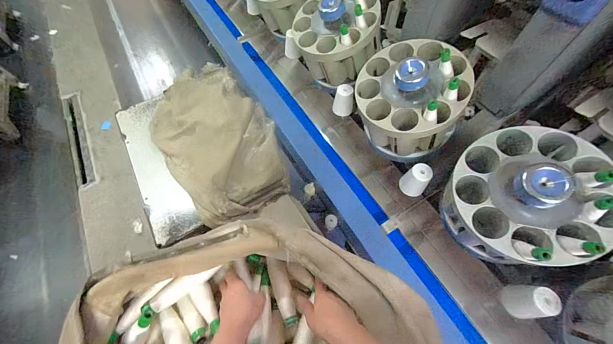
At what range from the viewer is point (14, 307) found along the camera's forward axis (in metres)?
1.097

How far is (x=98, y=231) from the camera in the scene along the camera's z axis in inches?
48.71

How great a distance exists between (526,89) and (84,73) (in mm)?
2231

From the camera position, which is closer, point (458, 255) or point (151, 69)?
point (458, 255)

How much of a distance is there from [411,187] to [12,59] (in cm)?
228.8

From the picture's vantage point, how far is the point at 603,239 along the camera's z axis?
15.96 inches

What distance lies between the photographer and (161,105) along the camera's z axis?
88.2cm

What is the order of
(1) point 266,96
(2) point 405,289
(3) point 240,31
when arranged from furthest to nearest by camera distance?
(3) point 240,31 > (1) point 266,96 > (2) point 405,289

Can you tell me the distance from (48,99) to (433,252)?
7.273 feet

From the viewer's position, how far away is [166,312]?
0.472m

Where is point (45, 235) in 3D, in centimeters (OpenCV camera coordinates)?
(-122.8, 29.7, 121.2)

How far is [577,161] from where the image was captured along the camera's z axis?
17.15 inches

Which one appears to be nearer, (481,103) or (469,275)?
(481,103)

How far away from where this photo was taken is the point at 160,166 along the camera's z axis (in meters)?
0.800

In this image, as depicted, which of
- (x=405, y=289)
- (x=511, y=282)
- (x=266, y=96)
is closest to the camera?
(x=405, y=289)

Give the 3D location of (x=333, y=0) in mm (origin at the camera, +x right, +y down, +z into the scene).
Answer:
(68, -435, 652)

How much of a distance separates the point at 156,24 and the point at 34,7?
761 millimetres

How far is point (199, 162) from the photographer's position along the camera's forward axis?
0.775 metres

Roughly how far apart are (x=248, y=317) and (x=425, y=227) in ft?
2.880

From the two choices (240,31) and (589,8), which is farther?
(240,31)

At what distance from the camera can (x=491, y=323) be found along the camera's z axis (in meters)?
0.924

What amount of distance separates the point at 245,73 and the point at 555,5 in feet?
4.028

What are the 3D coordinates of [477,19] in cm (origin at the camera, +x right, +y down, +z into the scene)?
(41.9, -37.5, 63.2)
